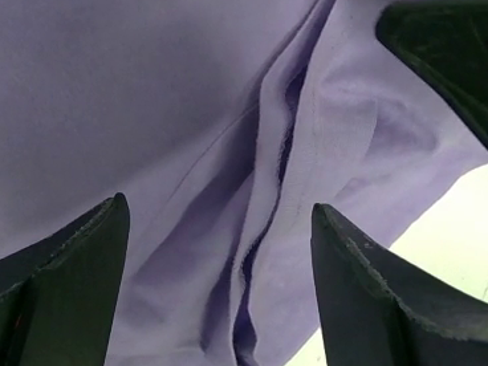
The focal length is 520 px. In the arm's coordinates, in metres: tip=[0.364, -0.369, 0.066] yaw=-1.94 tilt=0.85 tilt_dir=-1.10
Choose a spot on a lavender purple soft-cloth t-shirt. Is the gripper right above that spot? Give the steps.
Lavender purple soft-cloth t-shirt: at (139, 17)
Going straight down, the gripper lands at: (150, 172)
Gap right in the image ≈ -0.001 m
Gap up in the image ≈ 0.053 m
Image right, in the arm's axes = (cos(yaw), sin(yaw)) = (cos(-1.94), sin(-1.94)) = (-0.361, -0.933)
Image up, in the arm's axes = (-sin(yaw), cos(yaw)) = (0.933, -0.361)
Move = gap right × image right + gap up × image up = -0.001 × (-0.361, -0.933) + 0.053 × (0.933, -0.361) = (0.050, -0.018) m
Goal = tip + move = (0.364, -0.369) + (0.050, -0.018) = (0.414, -0.387) m
Distance to move = √(0.050² + (-0.018)²) = 0.053 m
Lined up (within 0.02 m)? 0.053 ≥ 0.02, so no
